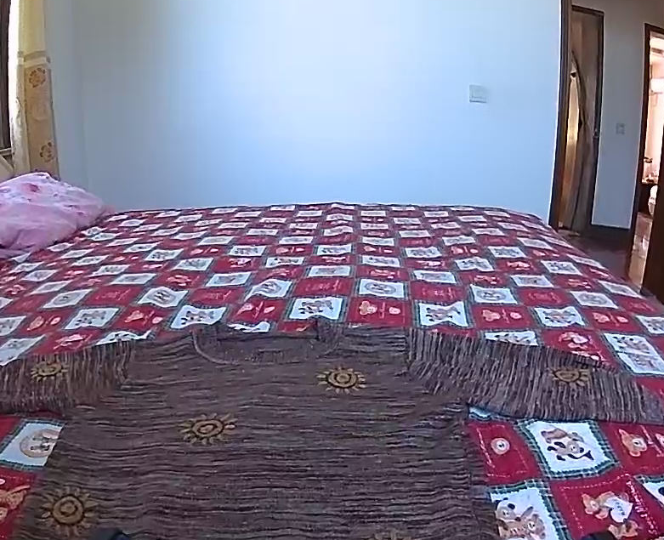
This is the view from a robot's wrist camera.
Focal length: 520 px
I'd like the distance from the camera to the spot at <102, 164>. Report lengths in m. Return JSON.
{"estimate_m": 2.55}
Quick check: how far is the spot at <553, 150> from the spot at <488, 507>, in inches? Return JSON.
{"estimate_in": 100}
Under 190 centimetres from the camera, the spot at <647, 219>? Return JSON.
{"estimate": false}
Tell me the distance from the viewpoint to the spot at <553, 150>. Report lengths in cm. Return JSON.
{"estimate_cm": 254}
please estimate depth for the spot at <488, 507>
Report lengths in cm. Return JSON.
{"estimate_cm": 37}
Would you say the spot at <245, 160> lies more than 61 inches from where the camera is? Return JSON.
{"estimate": true}
